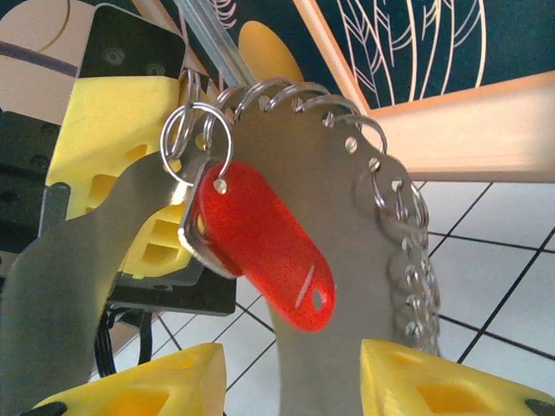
Measure the straight-line distance from the red key at pixel (x=264, y=243) to pixel (x=504, y=299).

31.8cm

delta depth pixel (x=344, y=6) vs pixel (x=156, y=105)?

40.3cm

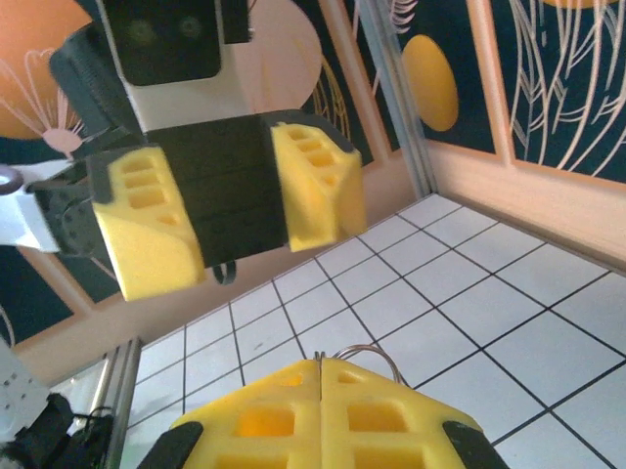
Measure the straight-line distance from pixel (x=14, y=377) to pixel (x=445, y=327).

54.1cm

delta depth pixel (x=424, y=244) vs pixel (x=14, y=377)?

24.1cm

